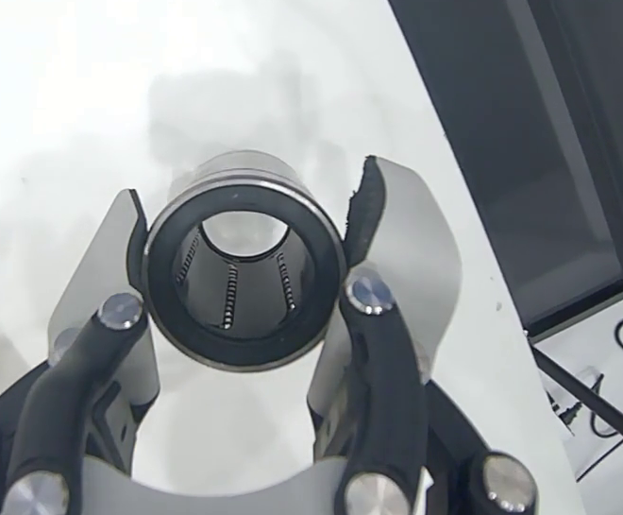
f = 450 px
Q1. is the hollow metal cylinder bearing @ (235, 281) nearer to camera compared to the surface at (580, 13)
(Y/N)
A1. Y

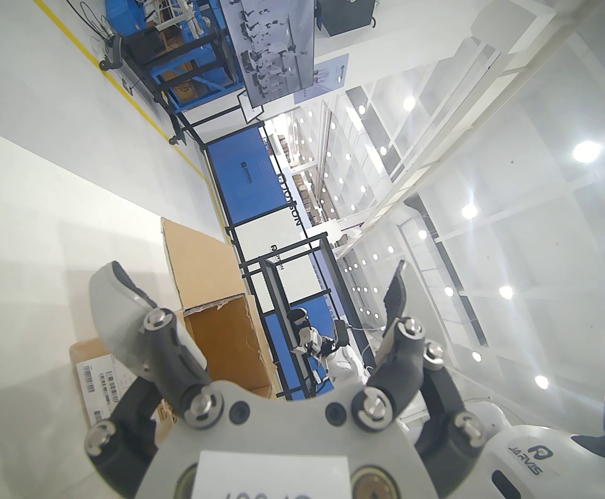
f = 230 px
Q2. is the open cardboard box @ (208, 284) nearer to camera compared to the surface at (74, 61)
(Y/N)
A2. Y

